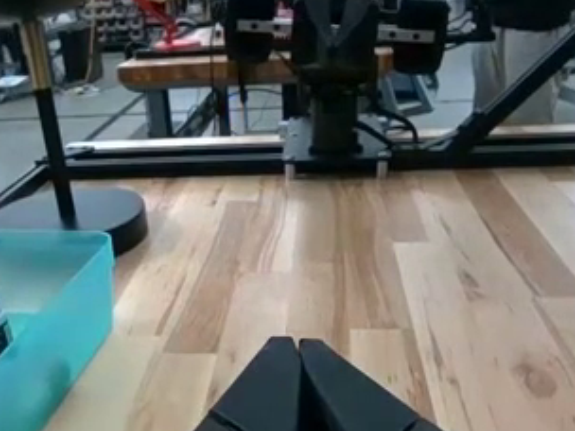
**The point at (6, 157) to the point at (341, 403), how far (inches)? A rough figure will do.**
around 143 in

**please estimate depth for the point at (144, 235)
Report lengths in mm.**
around 593 mm

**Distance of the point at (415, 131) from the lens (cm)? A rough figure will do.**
around 78 cm

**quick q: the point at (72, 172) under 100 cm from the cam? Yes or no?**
yes

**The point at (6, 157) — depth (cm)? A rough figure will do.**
around 333 cm

